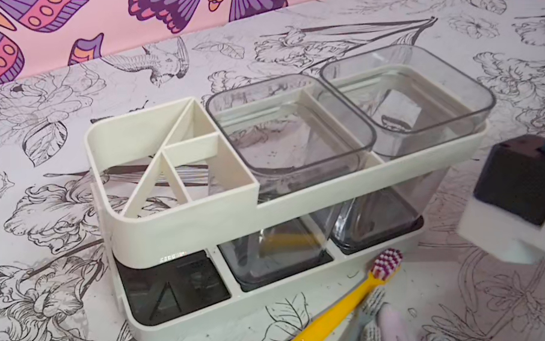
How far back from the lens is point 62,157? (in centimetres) 35.5
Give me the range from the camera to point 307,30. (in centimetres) 58.5
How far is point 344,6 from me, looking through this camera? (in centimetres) 64.5
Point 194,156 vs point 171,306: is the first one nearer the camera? Yes
